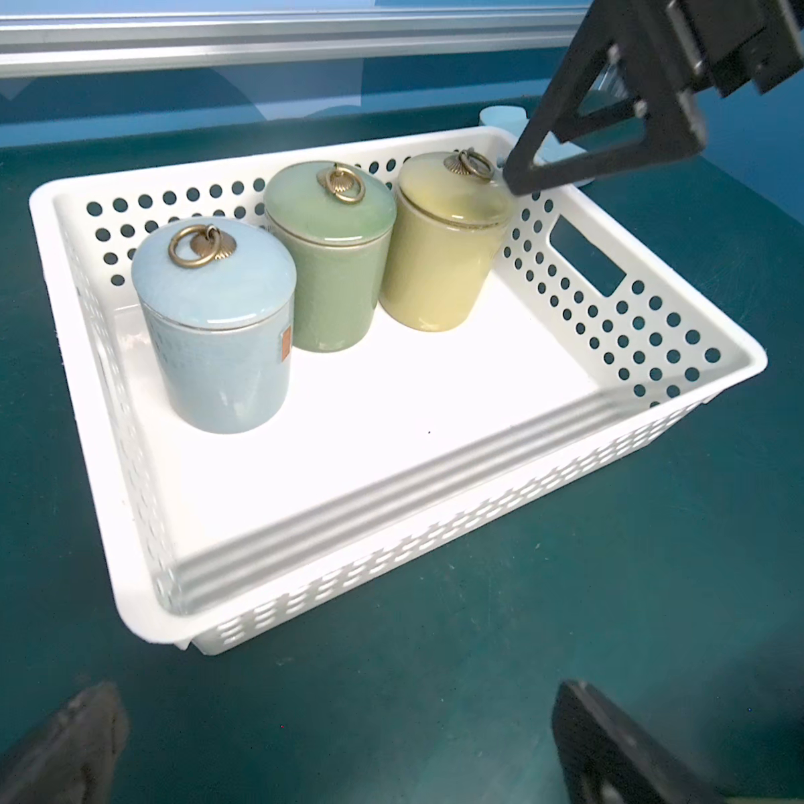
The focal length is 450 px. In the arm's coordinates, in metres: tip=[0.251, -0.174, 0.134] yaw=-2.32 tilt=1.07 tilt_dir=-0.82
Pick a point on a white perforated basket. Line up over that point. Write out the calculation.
White perforated basket: pixel (426, 428)
Where the gripper would land: (308, 729)
Gap right in the picture ≈ 0.068 m
Gap up in the picture ≈ 0.151 m
Picture right, in the arm's axes = (cos(yaw), sin(yaw)) = (cos(-2.32), sin(-2.32)) = (-0.681, -0.732)
Picture up, in the arm's axes = (-sin(yaw), cos(yaw)) = (0.732, -0.681)
Move = gap right · picture right + gap up · picture up = 0.068 · (-0.681, -0.732) + 0.151 · (0.732, -0.681) = (0.064, -0.153) m
Target = tip + move = (0.251, -0.174) + (0.064, -0.153) = (0.315, -0.327) m
Distance to move = √(0.064² + (-0.153)²) = 0.166 m
Lined up to begin with (within 0.02 m)? 0.166 ≥ 0.02, so no
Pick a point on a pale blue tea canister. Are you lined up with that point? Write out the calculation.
Pale blue tea canister: pixel (212, 272)
Where the gripper would land: (308, 729)
Gap right in the picture ≈ -0.055 m
Gap up in the picture ≈ 0.162 m
Picture right, in the arm's axes = (cos(yaw), sin(yaw)) = (cos(-2.32), sin(-2.32)) = (-0.681, -0.732)
Picture up, in the arm's axes = (-sin(yaw), cos(yaw)) = (0.732, -0.681)
Move = gap right · picture right + gap up · picture up = -0.055 · (-0.681, -0.732) + 0.162 · (0.732, -0.681) = (0.156, -0.070) m
Target = tip + move = (0.251, -0.174) + (0.156, -0.070) = (0.407, -0.244) m
Distance to move = √(0.156² + (-0.070)²) = 0.171 m
Lined up (within 0.02 m)? 0.171 ≥ 0.02, so no
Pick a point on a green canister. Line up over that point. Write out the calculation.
Green canister: pixel (332, 210)
Where the gripper would land: (308, 729)
Gap right in the picture ≈ 0.000 m
Gap up in the picture ≈ 0.217 m
Picture right, in the arm's axes = (cos(yaw), sin(yaw)) = (cos(-2.32), sin(-2.32)) = (-0.681, -0.732)
Picture up, in the arm's axes = (-sin(yaw), cos(yaw)) = (0.732, -0.681)
Move = gap right · picture right + gap up · picture up = 0.000 · (-0.681, -0.732) + 0.217 · (0.732, -0.681) = (0.159, -0.148) m
Target = tip + move = (0.251, -0.174) + (0.159, -0.148) = (0.410, -0.322) m
Distance to move = √(0.159² + (-0.148)²) = 0.217 m
Lined up to begin with (within 0.02 m)? 0.217 ≥ 0.02, so no
